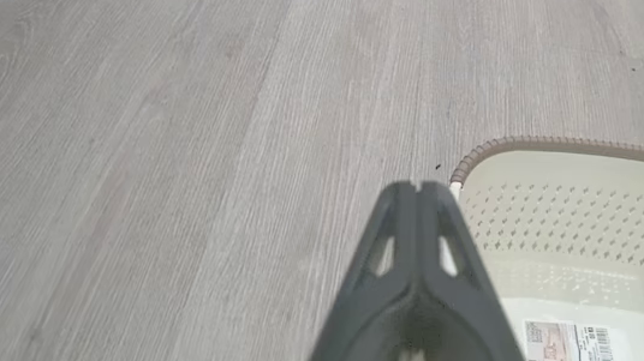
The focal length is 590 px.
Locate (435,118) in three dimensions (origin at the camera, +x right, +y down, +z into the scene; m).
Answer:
(0.138, -0.077, 0.711)

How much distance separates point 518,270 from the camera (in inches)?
22.48

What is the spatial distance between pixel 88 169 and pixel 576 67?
62.0cm

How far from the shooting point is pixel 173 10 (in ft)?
2.685

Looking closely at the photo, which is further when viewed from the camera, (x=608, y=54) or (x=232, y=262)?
(x=608, y=54)

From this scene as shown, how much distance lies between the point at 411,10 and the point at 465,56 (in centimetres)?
11.7

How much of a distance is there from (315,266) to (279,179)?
0.113 metres

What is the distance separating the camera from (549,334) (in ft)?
1.757

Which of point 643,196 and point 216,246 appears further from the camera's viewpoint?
point 216,246

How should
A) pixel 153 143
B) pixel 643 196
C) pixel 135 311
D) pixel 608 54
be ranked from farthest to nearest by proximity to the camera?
1. pixel 608 54
2. pixel 153 143
3. pixel 135 311
4. pixel 643 196

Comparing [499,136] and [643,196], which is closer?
[643,196]

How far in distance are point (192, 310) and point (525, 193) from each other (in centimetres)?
31.9

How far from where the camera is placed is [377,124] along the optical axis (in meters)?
0.705

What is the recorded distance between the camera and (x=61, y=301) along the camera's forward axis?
1.900ft

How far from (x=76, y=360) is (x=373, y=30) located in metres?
0.518

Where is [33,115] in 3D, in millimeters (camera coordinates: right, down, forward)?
(-314, -74, 708)

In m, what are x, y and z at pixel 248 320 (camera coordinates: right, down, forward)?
(-0.064, 0.126, 0.563)

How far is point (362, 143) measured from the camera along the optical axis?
0.687 meters

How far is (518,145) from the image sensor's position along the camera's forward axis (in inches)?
18.73

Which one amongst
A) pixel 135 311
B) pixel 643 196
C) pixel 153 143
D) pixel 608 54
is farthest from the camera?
pixel 608 54

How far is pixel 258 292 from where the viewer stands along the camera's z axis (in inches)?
22.78

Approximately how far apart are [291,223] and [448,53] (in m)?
0.337

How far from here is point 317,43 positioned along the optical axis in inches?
30.99
